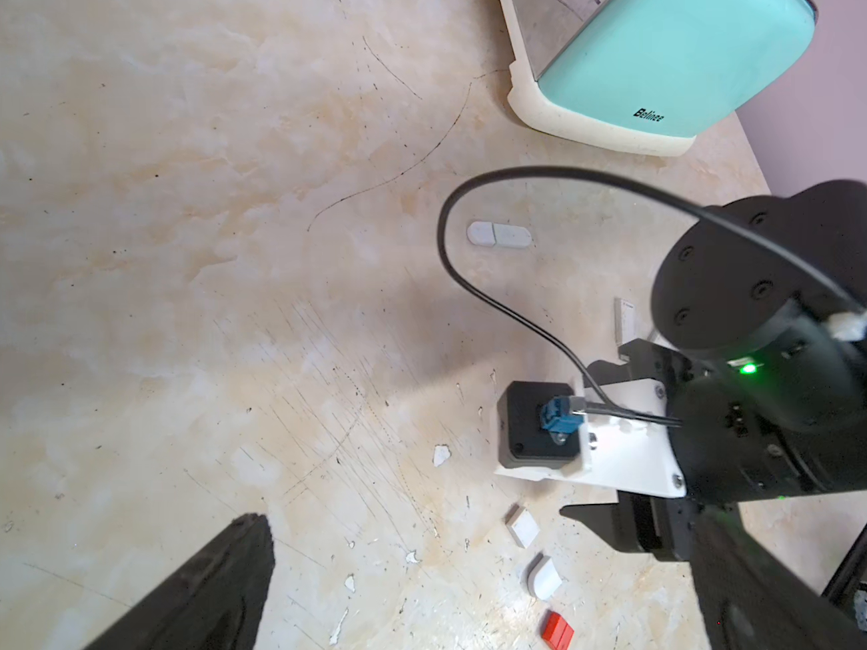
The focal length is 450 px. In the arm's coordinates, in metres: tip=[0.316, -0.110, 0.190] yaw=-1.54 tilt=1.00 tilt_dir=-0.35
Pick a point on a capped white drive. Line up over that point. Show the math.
Capped white drive: pixel (500, 235)
Spot straight below the gripper: (306, 519)
Gap right in the picture ≈ 0.120 m
Gap up in the picture ≈ 0.192 m
Picture right, in the arm's axes = (cos(yaw), sin(yaw)) = (cos(-1.54), sin(-1.54)) = (0.031, -1.000)
Picture up, in the arm's axes = (-sin(yaw), cos(yaw)) = (1.000, 0.031)
Move = gap right × picture right + gap up × picture up = 0.120 × (0.031, -1.000) + 0.192 × (1.000, 0.031) = (0.196, -0.114) m
Target = tip + move = (0.316, -0.110) + (0.196, -0.114) = (0.512, -0.224) m
Distance to move = √(0.196² + (-0.114)²) = 0.227 m
Lined up already (within 0.02 m)? 0.227 ≥ 0.02, so no
